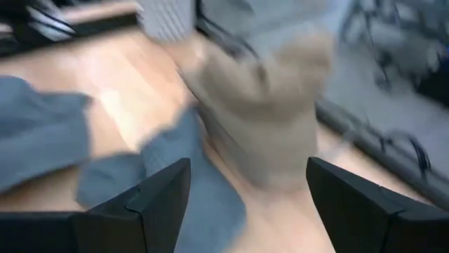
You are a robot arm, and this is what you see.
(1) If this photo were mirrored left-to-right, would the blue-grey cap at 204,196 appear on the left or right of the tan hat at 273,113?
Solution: right
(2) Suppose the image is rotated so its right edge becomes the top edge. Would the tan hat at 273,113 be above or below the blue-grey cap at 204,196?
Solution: above
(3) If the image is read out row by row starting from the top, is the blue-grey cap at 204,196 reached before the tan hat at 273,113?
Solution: no
